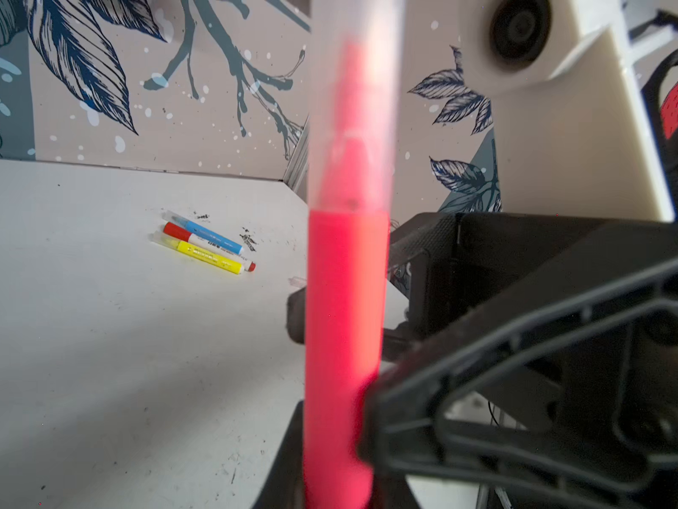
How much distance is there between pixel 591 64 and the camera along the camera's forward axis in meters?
0.082

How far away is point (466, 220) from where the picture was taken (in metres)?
0.122

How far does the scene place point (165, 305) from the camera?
1.122ft

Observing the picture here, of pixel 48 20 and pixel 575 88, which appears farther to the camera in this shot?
pixel 48 20

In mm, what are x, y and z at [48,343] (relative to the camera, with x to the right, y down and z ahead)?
(-263, 75, 253)

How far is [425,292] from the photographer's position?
126 mm

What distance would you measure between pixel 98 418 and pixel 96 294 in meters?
0.133

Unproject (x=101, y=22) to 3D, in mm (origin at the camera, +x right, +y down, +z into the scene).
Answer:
(-356, -324, 411)

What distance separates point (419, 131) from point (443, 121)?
0.184 feet

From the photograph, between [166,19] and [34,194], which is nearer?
[34,194]

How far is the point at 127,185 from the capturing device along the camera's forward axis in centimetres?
47.2

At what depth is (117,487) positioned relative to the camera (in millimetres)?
211

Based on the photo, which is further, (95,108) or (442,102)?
(442,102)

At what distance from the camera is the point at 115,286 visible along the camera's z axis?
1.073ft

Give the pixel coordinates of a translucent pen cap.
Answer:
(352, 111)

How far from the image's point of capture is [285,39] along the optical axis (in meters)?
0.626

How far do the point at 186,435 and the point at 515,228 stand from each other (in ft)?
0.980

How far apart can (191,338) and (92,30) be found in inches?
17.86
